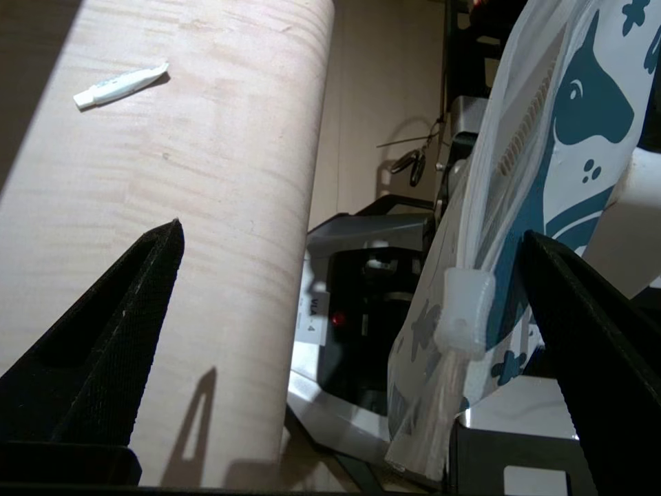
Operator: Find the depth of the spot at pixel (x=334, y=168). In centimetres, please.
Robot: 123.3 centimetres.
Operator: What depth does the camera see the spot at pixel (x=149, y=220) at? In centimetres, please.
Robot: 30.4 centimetres.
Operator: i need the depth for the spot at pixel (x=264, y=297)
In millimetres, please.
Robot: 304 millimetres.
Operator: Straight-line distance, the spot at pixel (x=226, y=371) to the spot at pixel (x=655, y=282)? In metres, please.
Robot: 0.416 metres.
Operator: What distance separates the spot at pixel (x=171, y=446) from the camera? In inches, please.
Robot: 10.2 inches.
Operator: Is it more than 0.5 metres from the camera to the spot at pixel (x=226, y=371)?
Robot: No.
